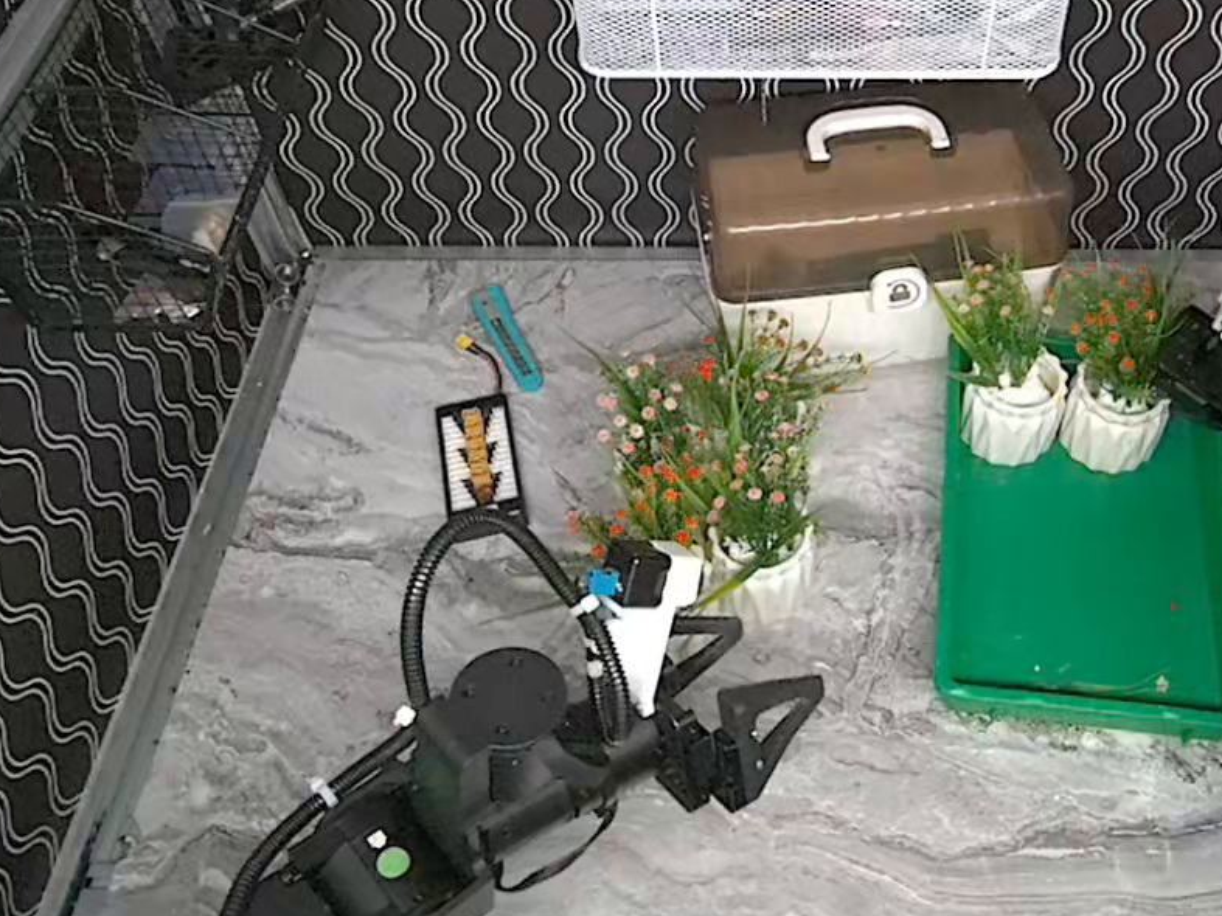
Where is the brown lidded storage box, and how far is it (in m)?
(845, 210), 0.968 m
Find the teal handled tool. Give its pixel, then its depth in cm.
(525, 360), 112.8 cm
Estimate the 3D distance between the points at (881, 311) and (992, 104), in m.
0.221
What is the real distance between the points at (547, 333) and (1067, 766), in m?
0.634
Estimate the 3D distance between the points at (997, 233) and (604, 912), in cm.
67.2
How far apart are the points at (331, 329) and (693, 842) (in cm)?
63.3
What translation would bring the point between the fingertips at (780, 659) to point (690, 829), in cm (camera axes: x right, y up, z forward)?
-6.7, -16.0, 13.7
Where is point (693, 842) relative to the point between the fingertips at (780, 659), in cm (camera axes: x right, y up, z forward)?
-6.4, -16.7, 13.2
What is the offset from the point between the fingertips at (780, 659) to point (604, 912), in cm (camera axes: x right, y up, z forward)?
-12.6, -20.7, 10.6
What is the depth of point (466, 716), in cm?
55.6
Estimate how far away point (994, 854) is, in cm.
85.1
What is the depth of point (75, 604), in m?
0.911
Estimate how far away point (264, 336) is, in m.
1.218
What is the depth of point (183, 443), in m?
1.077
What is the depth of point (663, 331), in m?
1.169
